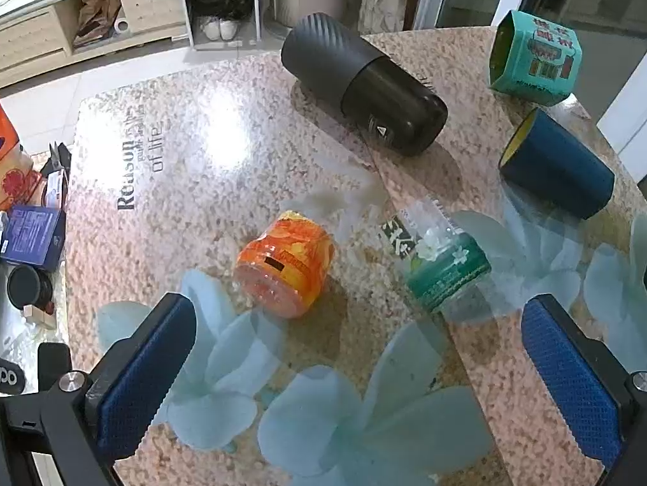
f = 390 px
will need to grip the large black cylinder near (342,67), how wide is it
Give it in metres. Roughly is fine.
0.07
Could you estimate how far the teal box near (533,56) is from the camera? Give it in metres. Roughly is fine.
0.40
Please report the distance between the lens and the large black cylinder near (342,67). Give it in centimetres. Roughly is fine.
36
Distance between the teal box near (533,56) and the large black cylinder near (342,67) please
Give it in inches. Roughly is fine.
9
